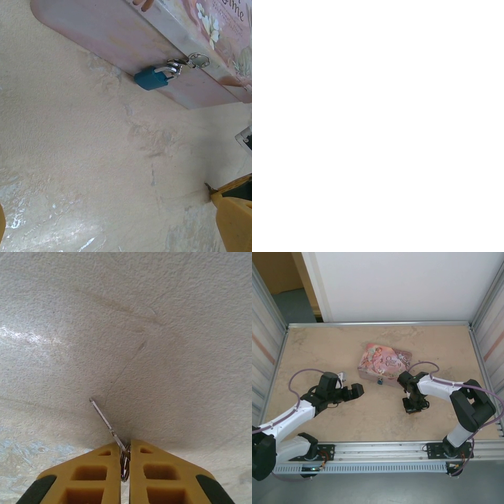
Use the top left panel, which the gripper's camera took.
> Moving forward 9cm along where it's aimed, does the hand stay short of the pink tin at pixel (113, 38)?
Yes.
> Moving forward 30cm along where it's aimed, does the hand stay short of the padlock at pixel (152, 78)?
No.
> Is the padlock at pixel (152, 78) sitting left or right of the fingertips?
Going by the photo, right.
